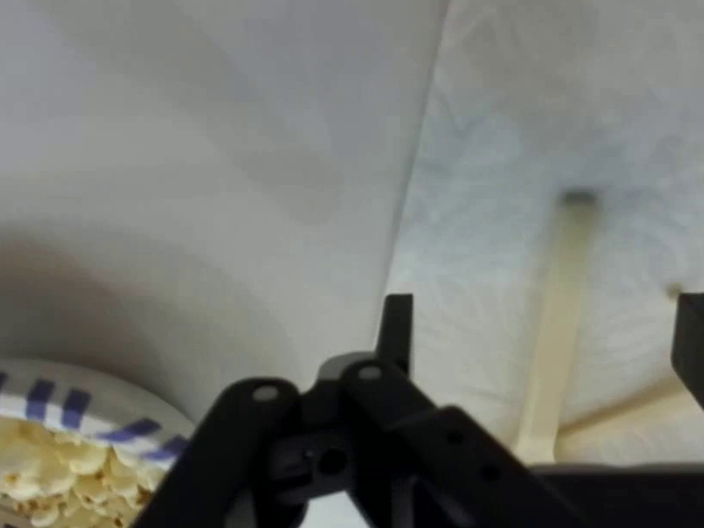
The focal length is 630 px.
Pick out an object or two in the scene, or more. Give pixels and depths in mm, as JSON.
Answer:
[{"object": "paper towel", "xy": [651, 66], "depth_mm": 138}]

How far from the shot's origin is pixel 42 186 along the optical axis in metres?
0.178

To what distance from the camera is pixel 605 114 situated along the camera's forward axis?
14.7 centimetres

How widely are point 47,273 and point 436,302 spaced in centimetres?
11.5

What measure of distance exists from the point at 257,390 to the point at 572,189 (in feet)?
0.319

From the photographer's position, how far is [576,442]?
0.726ft

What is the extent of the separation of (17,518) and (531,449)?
0.200m

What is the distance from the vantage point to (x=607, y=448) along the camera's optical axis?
8.69 inches

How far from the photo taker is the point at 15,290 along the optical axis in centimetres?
20.5

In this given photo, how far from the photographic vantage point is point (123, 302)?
206 millimetres

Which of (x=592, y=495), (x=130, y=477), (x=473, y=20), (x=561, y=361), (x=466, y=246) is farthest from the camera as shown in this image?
(x=130, y=477)

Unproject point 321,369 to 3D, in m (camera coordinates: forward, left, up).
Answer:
(0.208, 0.009, -0.034)

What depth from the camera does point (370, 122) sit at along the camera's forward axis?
0.513ft

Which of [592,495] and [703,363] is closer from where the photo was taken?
[592,495]

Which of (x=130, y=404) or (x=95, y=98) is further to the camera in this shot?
(x=130, y=404)

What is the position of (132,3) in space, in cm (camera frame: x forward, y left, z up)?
(14.2, 4.6, 5.6)

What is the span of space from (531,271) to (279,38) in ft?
0.311

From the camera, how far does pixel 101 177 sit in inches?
6.86
